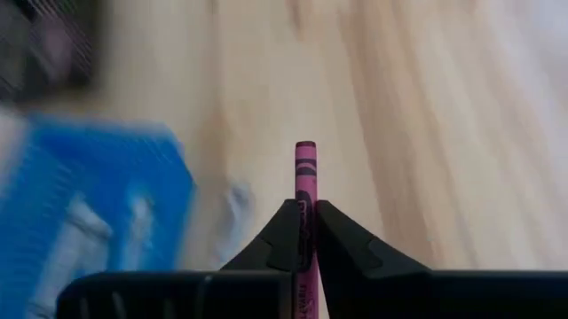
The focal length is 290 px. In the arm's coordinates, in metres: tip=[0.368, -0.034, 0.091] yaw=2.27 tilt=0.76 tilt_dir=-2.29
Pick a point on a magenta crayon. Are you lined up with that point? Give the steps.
Magenta crayon: pixel (304, 177)
Going straight down, the gripper lands at: (316, 242)
Error right in the picture: about -0.001 m
Error up in the picture: about 0.008 m
Picture right, in the arm's axes = (cos(yaw), sin(yaw)) = (cos(2.27), sin(2.27)) = (-0.644, 0.765)
Picture up, in the arm's axes = (-sin(yaw), cos(yaw)) = (-0.765, -0.644)
Move = error right * picture right + error up * picture up = -0.001 * (-0.644, 0.765) + 0.008 * (-0.765, -0.644) = (-0.005, -0.006) m
Target = tip + move = (0.368, -0.034) + (-0.005, -0.006) = (0.363, -0.040) m
Distance to move = sqrt((-0.005)^2 + (-0.006)^2) = 0.008 m
Lined up (within 0.02 m)? 0.008 < 0.02, so yes
